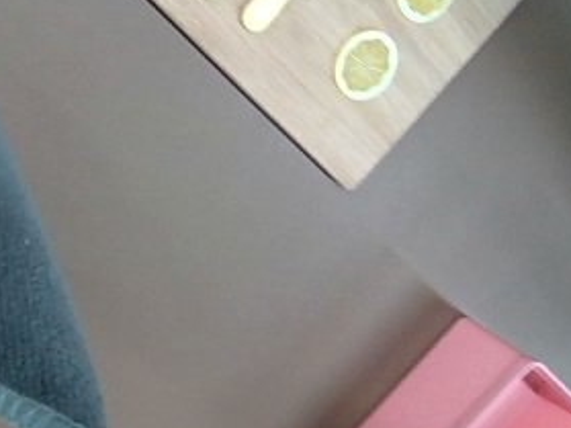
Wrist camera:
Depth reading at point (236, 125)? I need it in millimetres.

643 mm

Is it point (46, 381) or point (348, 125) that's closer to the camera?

Point (46, 381)

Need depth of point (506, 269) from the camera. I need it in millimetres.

914 mm

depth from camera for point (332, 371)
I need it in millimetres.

848 mm

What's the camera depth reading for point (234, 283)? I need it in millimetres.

723 mm

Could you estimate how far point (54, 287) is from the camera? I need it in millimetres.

162 mm

